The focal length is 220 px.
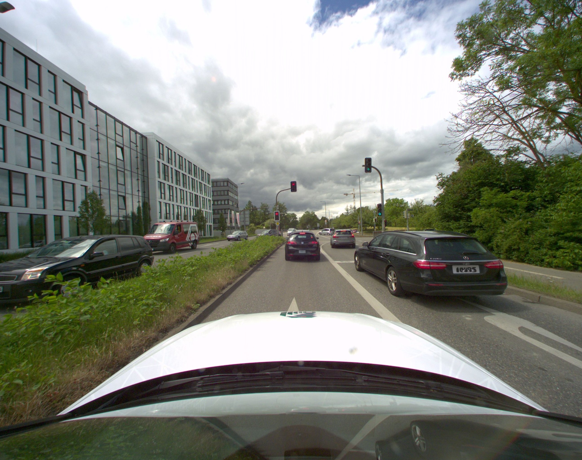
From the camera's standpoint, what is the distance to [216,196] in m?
79.5

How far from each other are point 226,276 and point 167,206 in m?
41.6

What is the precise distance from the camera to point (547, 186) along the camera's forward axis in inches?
419

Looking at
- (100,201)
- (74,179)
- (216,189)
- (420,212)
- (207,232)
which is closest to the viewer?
(100,201)

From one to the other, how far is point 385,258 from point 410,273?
1.13 m

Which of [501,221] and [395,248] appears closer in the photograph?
[395,248]

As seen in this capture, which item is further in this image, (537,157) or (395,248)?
(537,157)

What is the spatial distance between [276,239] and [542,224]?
17.3 meters

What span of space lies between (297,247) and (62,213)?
26.4 metres

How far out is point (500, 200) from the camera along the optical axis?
1102 centimetres

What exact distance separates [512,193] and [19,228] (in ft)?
119

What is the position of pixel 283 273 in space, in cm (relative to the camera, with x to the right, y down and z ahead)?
(-41, 152, 744)

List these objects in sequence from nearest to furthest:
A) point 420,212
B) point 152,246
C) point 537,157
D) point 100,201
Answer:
1. point 152,246
2. point 537,157
3. point 100,201
4. point 420,212

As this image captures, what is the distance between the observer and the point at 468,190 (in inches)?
562

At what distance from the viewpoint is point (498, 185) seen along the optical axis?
1263 cm

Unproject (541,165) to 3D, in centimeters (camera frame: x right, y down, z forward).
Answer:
(1306, -328, 1155)

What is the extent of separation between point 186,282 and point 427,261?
5.06m

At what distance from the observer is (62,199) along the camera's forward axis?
73.2ft

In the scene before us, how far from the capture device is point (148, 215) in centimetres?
3621

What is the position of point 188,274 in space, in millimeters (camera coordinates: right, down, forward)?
(-2694, 1142, 5476)

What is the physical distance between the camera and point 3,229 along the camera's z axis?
807 inches

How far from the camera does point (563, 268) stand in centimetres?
839

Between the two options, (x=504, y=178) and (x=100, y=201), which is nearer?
(x=504, y=178)
